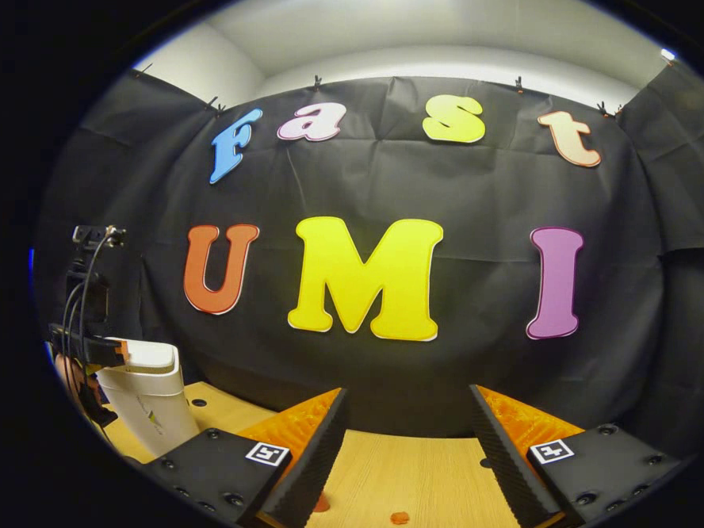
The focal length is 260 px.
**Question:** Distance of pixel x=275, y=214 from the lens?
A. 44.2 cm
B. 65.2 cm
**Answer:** B. 65.2 cm

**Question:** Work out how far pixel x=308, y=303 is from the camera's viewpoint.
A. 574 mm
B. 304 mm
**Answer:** A. 574 mm

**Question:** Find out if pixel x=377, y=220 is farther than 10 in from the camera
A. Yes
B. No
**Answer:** A. Yes

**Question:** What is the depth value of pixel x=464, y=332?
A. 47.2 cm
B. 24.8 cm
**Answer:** A. 47.2 cm

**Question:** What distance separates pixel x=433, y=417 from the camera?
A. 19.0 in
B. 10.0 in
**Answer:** A. 19.0 in

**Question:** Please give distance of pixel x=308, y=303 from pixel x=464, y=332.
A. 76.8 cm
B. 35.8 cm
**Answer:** B. 35.8 cm

